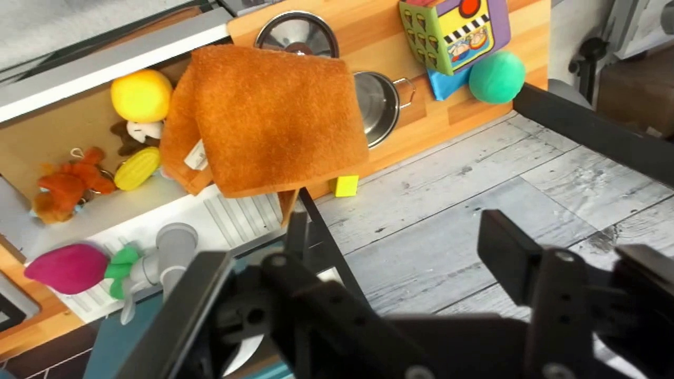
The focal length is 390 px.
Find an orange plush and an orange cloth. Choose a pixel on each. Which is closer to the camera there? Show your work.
Orange plush: pixel (71, 184), depth ≈ 46.0 cm
Orange cloth: pixel (278, 120), depth ≈ 40.2 cm
Compare the depths: 40.2 < 46.0
Closer: orange cloth
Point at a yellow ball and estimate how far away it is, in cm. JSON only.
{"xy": [141, 96], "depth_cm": 43.0}
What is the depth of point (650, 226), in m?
0.372
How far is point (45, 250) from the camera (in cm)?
45.5
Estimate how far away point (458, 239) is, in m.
0.418
